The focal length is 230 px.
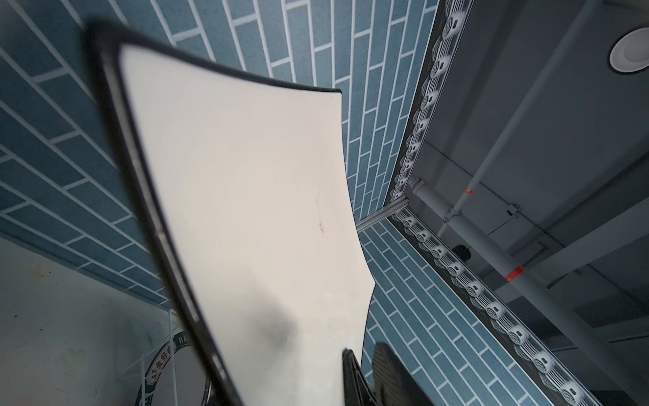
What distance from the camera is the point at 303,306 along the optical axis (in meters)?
0.11

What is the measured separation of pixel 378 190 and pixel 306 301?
0.80m

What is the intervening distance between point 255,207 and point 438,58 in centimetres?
66.7

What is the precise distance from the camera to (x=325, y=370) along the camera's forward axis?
122mm

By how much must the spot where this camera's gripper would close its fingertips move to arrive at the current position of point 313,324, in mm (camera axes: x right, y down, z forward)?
(0, -2, 23)

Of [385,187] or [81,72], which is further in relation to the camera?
[385,187]

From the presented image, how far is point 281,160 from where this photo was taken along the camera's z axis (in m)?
0.10

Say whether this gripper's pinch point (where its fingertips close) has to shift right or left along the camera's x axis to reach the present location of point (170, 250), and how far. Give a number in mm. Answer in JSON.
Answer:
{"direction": "left", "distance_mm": 31}

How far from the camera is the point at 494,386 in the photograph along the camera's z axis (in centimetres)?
64.1

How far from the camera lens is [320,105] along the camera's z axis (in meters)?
0.15

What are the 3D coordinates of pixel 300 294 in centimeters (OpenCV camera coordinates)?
(-0.7, 3.2, 10.9)

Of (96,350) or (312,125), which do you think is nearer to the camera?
(312,125)

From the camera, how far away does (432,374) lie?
0.67m

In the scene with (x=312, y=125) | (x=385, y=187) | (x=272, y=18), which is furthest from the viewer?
(x=385, y=187)

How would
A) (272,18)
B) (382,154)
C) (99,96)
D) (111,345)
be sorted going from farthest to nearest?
(382,154) → (111,345) → (272,18) → (99,96)

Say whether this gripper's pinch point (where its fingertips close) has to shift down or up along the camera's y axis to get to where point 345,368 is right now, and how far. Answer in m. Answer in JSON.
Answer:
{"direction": "down", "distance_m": 0.038}

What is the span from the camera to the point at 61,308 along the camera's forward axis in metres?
0.36

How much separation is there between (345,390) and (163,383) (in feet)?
1.38

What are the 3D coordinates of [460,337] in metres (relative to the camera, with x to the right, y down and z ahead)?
(0.456, 0.338, 0.715)

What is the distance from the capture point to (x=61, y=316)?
36.0 centimetres

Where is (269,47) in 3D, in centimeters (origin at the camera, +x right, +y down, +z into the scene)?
(-7.4, -26.2, 36.5)

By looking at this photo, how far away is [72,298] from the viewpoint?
39.1 cm

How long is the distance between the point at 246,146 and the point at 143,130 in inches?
1.21

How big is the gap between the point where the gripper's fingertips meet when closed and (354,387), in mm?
70

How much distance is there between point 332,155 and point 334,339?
12.0 centimetres

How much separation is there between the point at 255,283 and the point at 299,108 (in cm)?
8.9

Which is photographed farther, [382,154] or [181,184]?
[382,154]
